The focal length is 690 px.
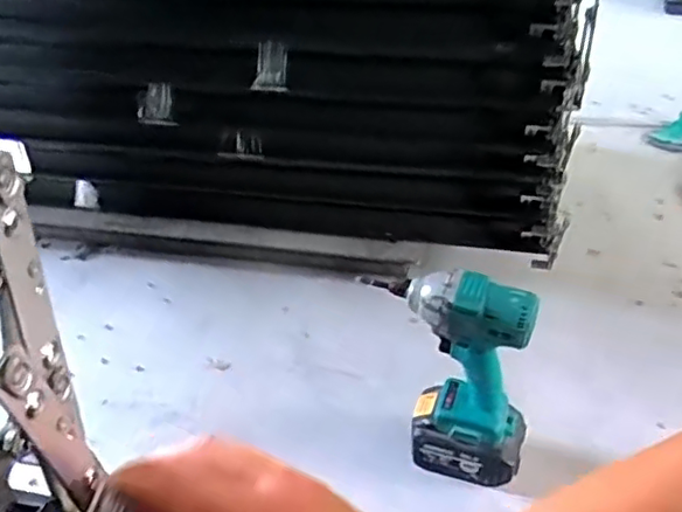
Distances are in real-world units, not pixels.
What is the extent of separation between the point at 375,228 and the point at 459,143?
223 millimetres

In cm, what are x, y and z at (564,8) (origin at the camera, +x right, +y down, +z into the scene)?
(24.3, -26.8, 74.7)

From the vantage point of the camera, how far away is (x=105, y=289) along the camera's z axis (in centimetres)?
111.7

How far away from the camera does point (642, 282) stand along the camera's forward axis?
106.6cm

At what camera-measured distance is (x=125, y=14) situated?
0.924 m

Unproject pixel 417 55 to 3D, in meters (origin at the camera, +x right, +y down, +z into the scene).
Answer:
(0.096, -0.253, 0.868)

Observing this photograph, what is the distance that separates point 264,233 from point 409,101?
337 millimetres

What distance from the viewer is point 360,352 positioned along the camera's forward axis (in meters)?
0.989

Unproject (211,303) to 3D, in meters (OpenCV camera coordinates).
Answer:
(-0.199, 0.073, 1.064)

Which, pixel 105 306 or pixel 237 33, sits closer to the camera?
pixel 237 33

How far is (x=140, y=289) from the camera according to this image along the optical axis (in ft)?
3.702

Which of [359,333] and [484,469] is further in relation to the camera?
[359,333]

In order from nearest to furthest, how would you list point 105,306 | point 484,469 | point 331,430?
point 484,469
point 331,430
point 105,306

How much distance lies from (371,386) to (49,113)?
25.67 inches

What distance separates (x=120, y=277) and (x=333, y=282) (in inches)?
14.11

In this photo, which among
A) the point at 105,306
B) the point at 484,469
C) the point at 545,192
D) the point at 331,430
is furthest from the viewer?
the point at 105,306

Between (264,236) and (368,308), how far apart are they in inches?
8.04

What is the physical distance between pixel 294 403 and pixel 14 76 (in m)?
0.632

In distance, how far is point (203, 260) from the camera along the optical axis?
115.3 centimetres

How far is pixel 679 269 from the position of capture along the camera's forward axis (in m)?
1.082

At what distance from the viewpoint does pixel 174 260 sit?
1172mm

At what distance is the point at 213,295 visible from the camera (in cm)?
108.2

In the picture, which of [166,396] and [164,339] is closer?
[166,396]
